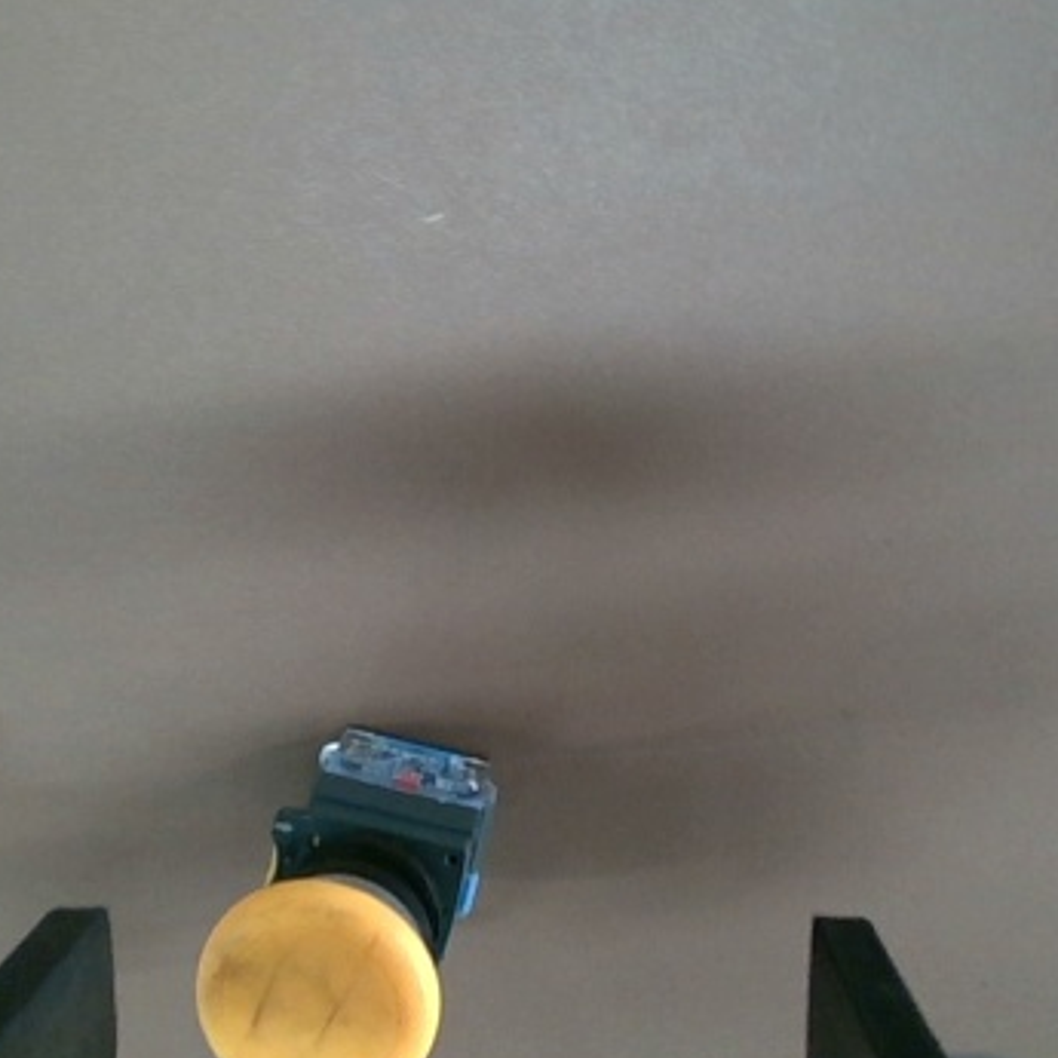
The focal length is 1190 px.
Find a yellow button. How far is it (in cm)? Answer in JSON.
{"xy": [314, 979], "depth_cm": 18.1}
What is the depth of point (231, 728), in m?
0.258
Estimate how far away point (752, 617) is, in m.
0.250
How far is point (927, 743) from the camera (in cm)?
25.4
